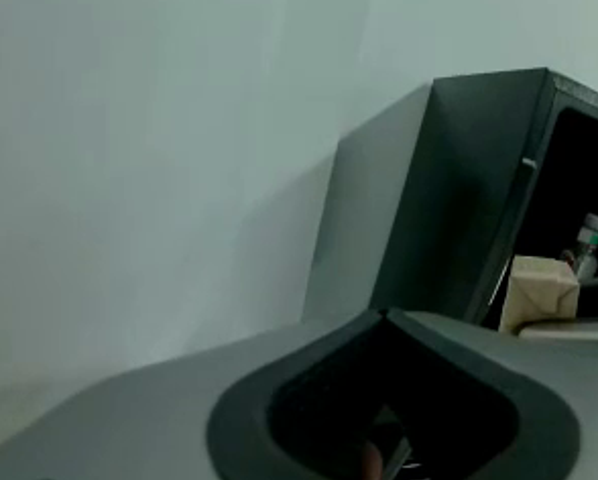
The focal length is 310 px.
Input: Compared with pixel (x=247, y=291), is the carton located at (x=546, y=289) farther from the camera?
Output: Nope.
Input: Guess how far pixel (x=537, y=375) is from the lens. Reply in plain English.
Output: From the lens, pixel (x=537, y=375) is about 60 mm away.
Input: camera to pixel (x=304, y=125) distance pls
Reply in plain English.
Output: From the viewpoint of this photo, pixel (x=304, y=125) is 534 mm away.
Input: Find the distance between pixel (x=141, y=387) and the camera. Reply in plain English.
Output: The depth of pixel (x=141, y=387) is 73 mm.
